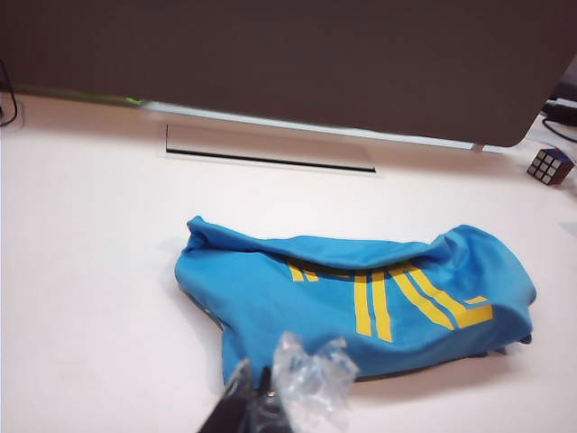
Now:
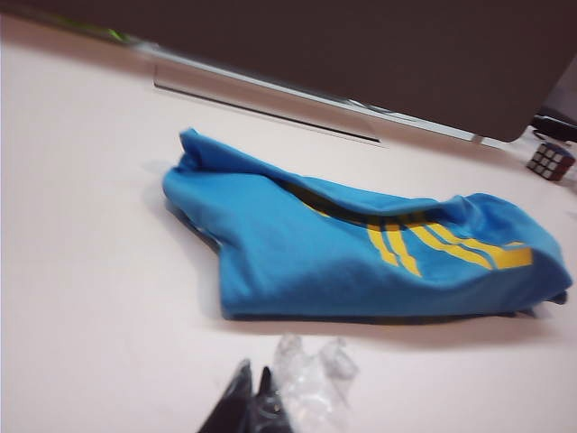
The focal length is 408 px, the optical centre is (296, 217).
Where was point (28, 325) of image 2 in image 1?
[82, 418]
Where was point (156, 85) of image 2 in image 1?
[168, 150]
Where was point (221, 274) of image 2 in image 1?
[224, 356]
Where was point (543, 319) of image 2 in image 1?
[513, 355]
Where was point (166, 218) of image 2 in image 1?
[180, 299]
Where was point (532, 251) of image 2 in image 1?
[493, 307]
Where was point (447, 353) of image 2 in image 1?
[417, 402]
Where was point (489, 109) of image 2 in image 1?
[486, 121]
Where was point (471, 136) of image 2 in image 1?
[471, 145]
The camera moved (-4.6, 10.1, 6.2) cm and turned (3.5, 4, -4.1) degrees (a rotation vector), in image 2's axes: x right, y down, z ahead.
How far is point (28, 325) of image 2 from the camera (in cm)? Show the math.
Match in image 1: (82, 418)
Lens distortion: small
Corrected for the turn = (82, 418) rotated by (-3.5, -4, 4.1) degrees = (20, 441)
Disparity in y = 441 - 325 = 116 px
Pixels from centre = 441 - 217 = 224 px
Depth = (focal length · move down - pixels from centre · move ahead) / disparity = (408 · 10.1 - 224 · 6.2) / 116 = (4120.8 - 1388.8) / 116 = 2732 / 116 = 23.6 cm
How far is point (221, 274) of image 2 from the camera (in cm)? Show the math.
Match in image 1: (224, 356)
Lens distortion: small
Corrected for the turn = (224, 356) rotated by (-3.5, -4, 4.1) degrees = (181, 380)
Disparity in y = 380 - 274 = 106 px
Pixels from centre = 380 - 217 = 163 px
Depth = (focal length · move down - pixels from centre · move ahead) / disparity = (408 · 10.1 - 163 · 6.2) / 106 = (4120.8 - 1010.6) / 106 = 3110.2 / 106 = 29.3 cm
